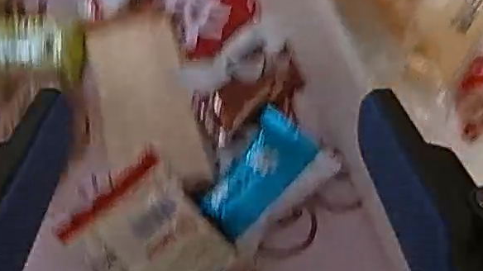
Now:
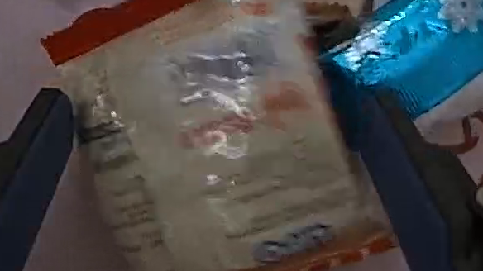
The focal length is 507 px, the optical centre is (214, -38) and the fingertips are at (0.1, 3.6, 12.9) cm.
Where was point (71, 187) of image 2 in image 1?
out of view
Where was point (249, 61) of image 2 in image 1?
[164, 209]
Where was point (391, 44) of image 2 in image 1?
[233, 189]
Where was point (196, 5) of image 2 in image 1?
[129, 195]
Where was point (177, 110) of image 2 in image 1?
[140, 242]
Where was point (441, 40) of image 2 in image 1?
[258, 181]
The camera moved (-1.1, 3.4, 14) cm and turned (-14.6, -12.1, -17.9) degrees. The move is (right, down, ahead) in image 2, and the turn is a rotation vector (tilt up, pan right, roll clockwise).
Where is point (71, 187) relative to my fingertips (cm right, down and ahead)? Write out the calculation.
In image 1: out of view, so can't triangulate
Depth ≈ 12.4 cm
Right of the camera ≈ -3.9 cm
Down from the camera ≈ 6.1 cm
Offset = (right, down, depth) - fingertips = (-3.9, 6.1, 12.4) - (0.1, 3.6, 12.9) = (-4.0, 2.5, -0.5) cm
Between the fingers? no
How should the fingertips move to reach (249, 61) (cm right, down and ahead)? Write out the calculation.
In image 1: (164, 209)
Lens distortion: too large to triangulate
Depth ≈ 11.9 cm
Right of the camera = (x - centre x) × depth / focal length = (249 - 214) × 11.9 / 507 = 0.8 cm
Down from the camera = (y - centre y) × depth / focal length = (61 - (-38)) × 11.9 / 507 = 2.3 cm
Offset = (right, down, depth) - fingertips = (0.8, 2.3, 11.9) - (0.1, 3.6, 12.9) = (0.7, -1.3, -1.0) cm
Between the fingers? maybe
